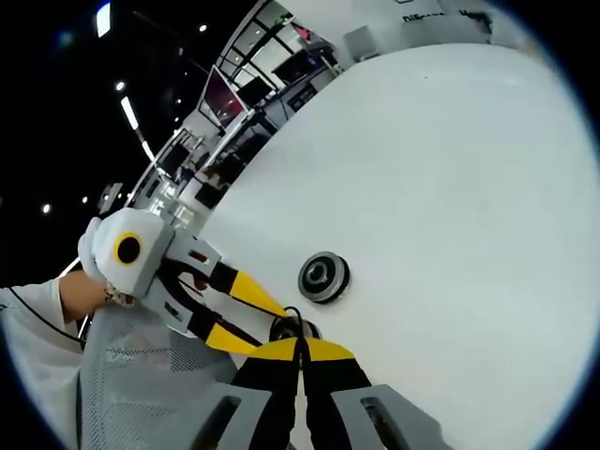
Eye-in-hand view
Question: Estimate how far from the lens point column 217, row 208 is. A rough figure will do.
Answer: That's 52 cm.

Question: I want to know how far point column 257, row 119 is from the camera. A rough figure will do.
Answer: Close to 66 cm.

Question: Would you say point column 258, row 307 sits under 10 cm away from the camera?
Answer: No.

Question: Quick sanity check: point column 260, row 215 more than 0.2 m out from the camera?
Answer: Yes.

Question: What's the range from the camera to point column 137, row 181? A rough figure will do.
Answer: The depth is 391 cm.

